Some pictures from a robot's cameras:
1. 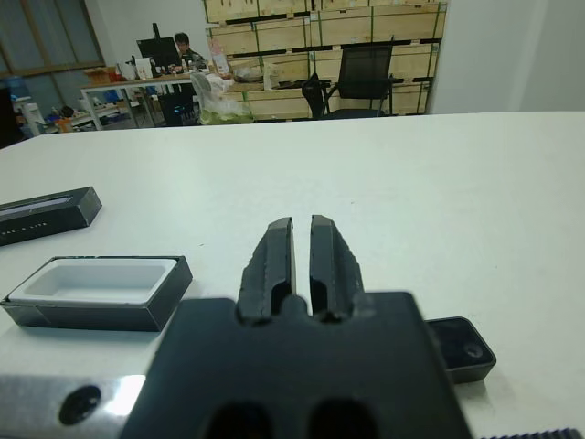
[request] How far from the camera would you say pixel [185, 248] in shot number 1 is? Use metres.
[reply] 0.24 metres.
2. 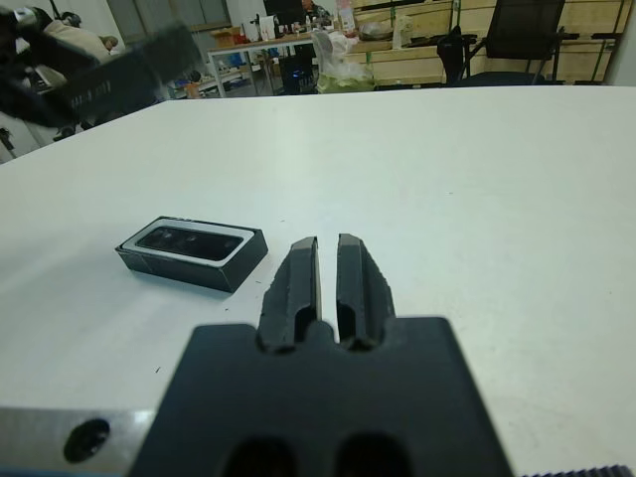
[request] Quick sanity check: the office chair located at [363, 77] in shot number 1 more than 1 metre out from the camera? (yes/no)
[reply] Yes.
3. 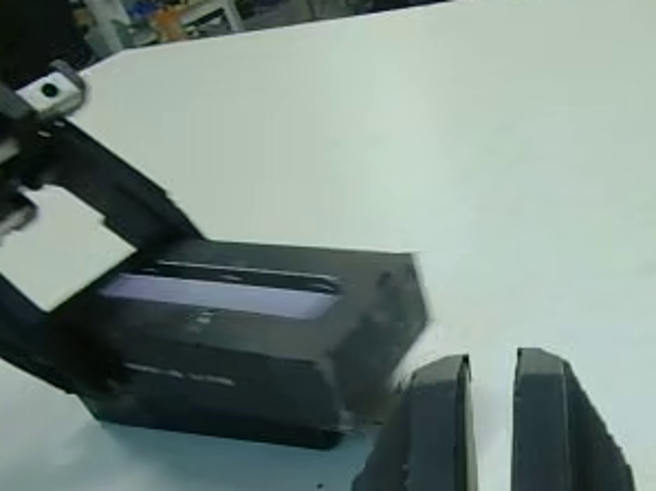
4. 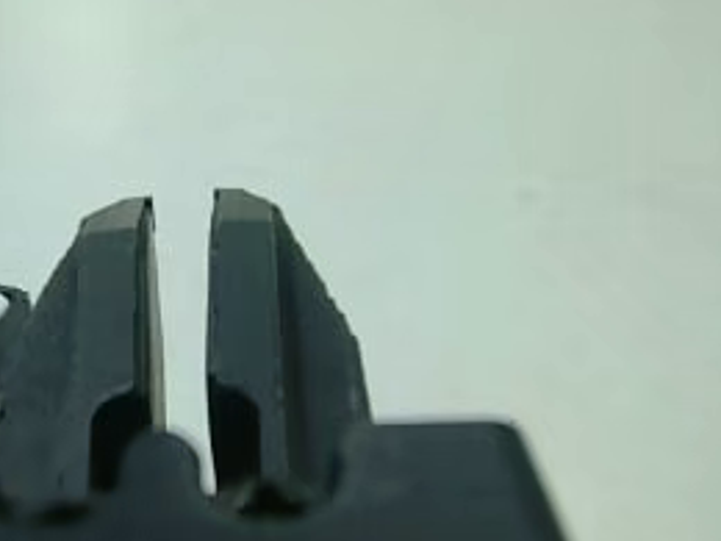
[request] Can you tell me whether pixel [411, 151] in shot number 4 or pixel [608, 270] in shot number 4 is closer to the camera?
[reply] Pixel [608, 270] in shot number 4.
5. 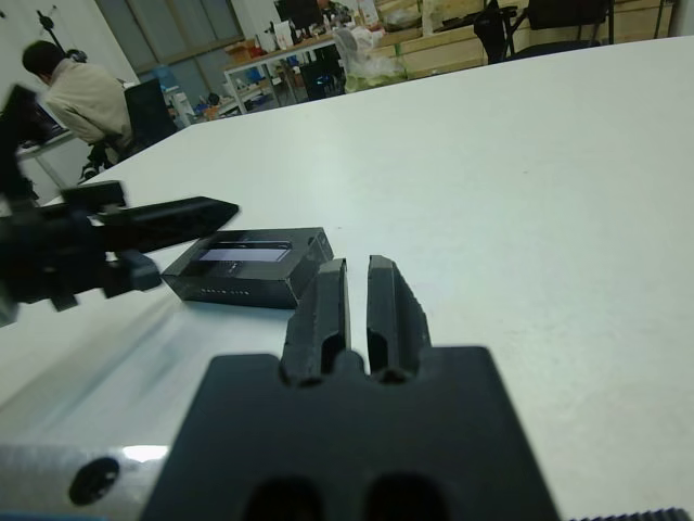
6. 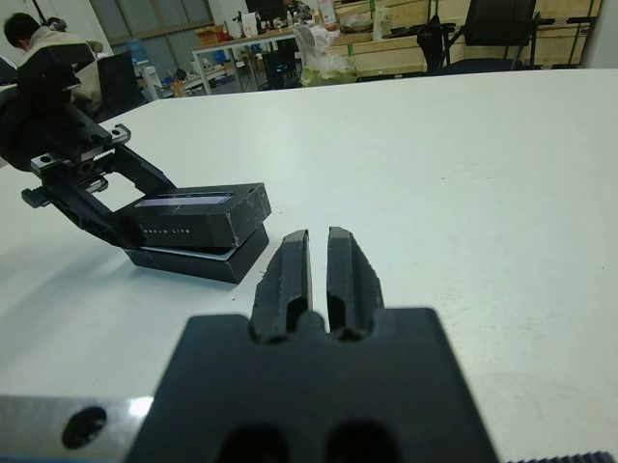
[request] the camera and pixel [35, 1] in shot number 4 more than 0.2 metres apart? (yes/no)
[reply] Yes.
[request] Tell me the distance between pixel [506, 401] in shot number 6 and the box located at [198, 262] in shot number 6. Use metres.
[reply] 0.20 metres.
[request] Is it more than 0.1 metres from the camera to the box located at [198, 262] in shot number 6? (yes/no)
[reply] Yes.
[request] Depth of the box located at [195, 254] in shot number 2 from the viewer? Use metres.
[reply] 0.21 metres.
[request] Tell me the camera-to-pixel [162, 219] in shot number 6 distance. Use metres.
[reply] 0.20 metres.
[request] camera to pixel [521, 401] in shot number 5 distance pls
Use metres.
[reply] 0.13 metres.
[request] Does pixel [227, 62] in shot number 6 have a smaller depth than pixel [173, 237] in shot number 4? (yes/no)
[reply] No.
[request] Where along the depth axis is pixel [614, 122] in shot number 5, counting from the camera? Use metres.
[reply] 0.28 metres.
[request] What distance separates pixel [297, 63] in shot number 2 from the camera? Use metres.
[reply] 3.59 metres.
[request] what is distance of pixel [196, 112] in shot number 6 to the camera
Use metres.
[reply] 0.65 metres.
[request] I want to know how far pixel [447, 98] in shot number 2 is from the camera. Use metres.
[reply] 0.51 metres.
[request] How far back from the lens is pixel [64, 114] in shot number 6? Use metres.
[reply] 0.22 metres.
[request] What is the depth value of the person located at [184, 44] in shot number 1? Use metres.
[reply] 3.46 metres.
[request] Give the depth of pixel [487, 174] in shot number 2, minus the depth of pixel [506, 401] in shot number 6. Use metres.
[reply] 0.16 metres.
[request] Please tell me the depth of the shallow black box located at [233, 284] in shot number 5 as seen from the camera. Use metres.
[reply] 0.21 metres.
